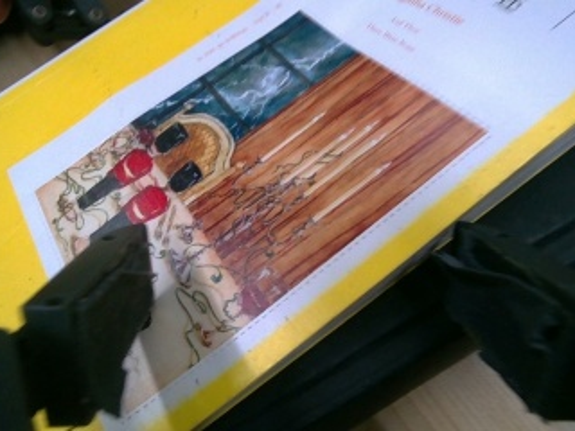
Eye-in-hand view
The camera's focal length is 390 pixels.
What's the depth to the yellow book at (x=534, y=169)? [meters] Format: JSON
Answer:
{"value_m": 0.099}
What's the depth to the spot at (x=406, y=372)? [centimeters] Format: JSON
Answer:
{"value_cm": 10.6}
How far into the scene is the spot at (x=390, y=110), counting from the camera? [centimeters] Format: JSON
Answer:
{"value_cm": 11.3}
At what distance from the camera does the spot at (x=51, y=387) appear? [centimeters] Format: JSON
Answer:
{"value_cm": 6.2}
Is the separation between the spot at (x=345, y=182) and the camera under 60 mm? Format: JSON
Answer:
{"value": false}
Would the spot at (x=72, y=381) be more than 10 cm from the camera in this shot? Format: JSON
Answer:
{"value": false}
